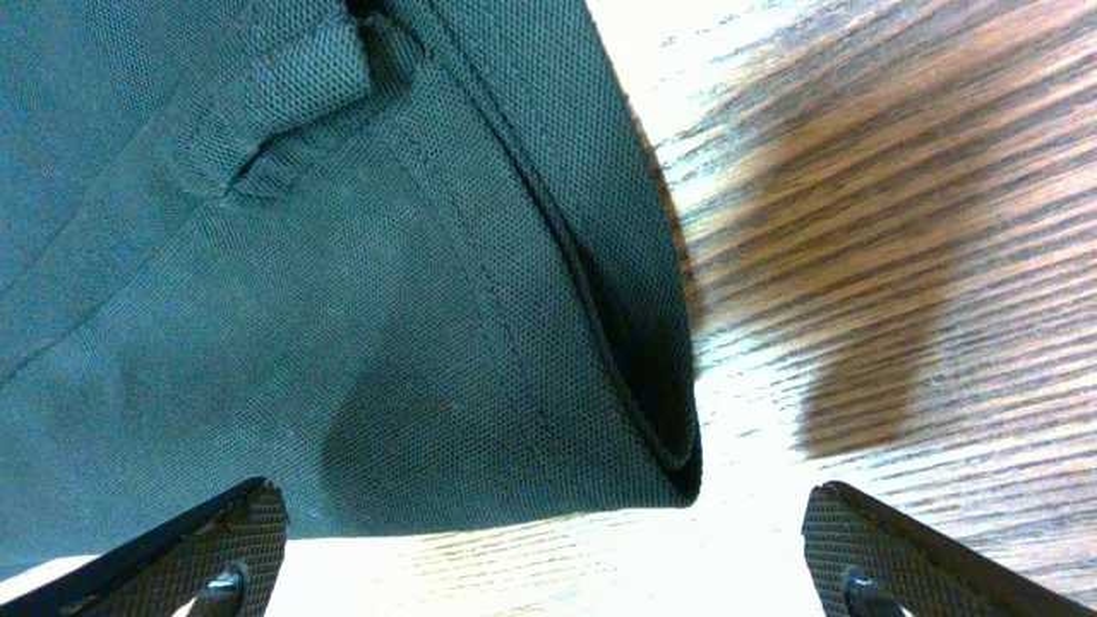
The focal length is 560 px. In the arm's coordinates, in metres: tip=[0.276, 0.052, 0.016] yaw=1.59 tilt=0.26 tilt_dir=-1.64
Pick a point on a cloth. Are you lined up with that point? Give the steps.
Cloth: pixel (340, 285)
Going straight down, the gripper lands at: (559, 465)
Gap right in the image ≈ -0.051 m
Gap up in the image ≈ 0.027 m
Image right, in the arm's axes = (cos(yaw), sin(yaw)) = (cos(1.59), sin(1.59)) = (-0.019, 1.000)
Image up, in the arm's axes = (-sin(yaw), cos(yaw)) = (-1.000, -0.019)
Move = gap right × image right + gap up × image up = -0.051 × (-0.019, 1.000) + 0.027 × (-1.000, -0.019) = (-0.026, -0.052) m
New position = tip + move = (0.276, 0.052) + (-0.026, -0.052) = (0.250, 0.000) m
Length of the move = √((-0.026)² + (-0.052)²) = 0.058 m
Lined up (within 0.02 m)? 0.058 ≥ 0.02, so no
